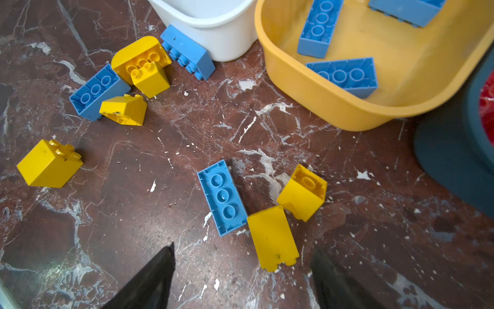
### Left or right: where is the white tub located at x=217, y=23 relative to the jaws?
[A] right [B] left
B

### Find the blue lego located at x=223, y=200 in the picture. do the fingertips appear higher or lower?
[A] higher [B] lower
B

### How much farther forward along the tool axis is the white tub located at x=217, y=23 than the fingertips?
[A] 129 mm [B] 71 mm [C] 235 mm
A

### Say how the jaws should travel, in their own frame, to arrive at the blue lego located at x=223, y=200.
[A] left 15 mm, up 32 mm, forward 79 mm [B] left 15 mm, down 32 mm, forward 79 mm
B

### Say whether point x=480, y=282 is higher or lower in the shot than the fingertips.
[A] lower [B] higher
A

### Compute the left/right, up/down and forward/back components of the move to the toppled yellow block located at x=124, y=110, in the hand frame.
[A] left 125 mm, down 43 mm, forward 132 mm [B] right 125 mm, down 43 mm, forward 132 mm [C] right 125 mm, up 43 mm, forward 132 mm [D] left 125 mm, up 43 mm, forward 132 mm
D

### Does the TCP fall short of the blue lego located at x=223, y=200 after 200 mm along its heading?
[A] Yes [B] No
B

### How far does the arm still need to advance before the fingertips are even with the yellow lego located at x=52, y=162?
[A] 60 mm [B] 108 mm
B

